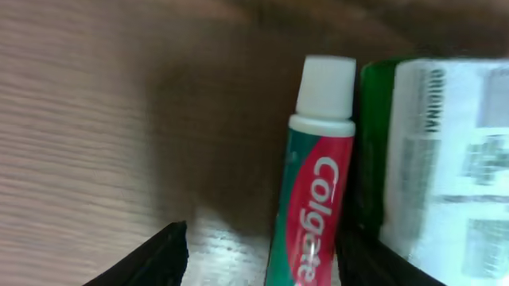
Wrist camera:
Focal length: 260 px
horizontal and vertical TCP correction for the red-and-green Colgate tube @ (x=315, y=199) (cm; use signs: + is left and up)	[-2.0, +2.0]
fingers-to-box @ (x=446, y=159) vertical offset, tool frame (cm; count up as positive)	+3.5
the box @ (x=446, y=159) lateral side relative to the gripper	right
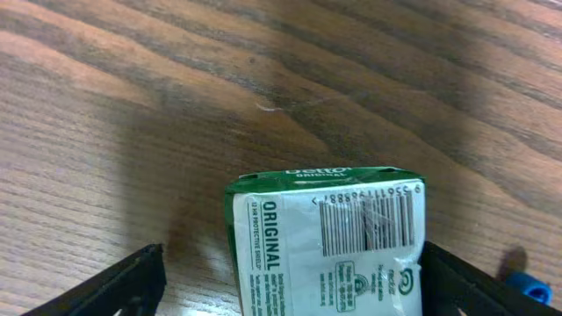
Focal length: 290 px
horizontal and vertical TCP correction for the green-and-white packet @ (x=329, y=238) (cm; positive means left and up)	[-1.3, +2.2]
